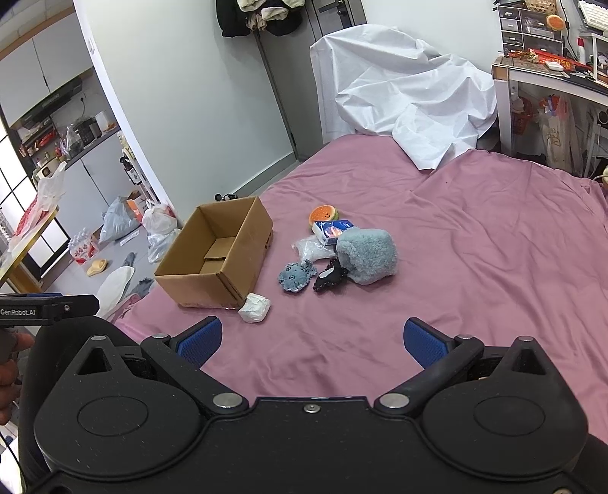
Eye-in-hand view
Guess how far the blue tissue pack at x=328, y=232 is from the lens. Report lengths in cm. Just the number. 47
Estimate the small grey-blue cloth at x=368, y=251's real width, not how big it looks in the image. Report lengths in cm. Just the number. 9
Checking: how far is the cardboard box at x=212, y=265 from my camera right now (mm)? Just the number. 574
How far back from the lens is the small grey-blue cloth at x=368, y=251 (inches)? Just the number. 15
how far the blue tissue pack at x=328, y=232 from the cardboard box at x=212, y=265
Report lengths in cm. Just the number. 26
